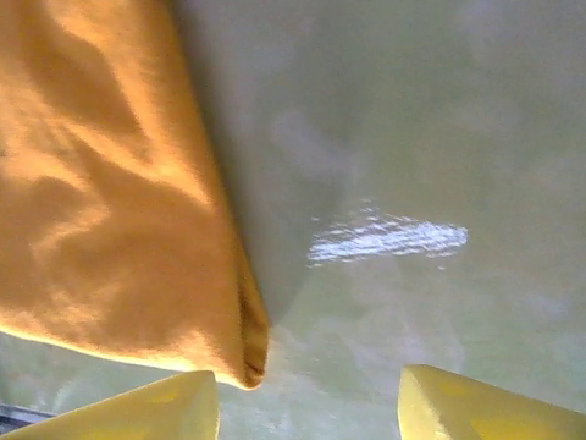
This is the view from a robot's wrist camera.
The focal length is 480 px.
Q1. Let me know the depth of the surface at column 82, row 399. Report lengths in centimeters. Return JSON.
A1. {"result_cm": 24.8}

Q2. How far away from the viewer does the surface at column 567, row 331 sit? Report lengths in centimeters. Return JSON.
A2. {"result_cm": 10.5}

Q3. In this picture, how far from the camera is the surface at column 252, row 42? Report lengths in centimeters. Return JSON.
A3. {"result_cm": 11.4}

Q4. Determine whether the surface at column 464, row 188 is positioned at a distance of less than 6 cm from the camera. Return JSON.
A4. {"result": false}

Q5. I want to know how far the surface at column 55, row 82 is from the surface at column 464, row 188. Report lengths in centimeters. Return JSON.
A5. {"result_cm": 12.3}

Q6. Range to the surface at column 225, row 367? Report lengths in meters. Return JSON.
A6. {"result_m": 0.150}

